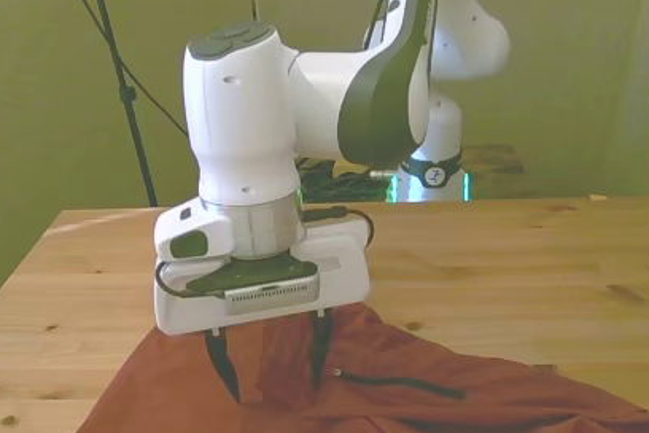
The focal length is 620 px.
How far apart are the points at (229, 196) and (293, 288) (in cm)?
11.6
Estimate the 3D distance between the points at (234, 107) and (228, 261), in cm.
14.2
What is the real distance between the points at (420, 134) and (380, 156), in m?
0.04
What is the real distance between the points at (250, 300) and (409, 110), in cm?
21.9
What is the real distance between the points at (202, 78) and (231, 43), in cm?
3.4
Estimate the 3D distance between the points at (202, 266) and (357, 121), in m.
0.18
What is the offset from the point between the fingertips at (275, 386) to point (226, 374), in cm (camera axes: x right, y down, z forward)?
-4.5, -1.8, -3.2
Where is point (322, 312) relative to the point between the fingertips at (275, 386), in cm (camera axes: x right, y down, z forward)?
4.8, -7.9, -3.7
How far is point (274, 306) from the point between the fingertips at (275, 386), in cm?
10.6
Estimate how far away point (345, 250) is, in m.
0.56
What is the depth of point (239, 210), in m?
0.50
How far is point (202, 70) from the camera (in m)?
0.46
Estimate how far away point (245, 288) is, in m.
0.56
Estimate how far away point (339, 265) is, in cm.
57.1
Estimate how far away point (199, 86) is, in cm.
46.6
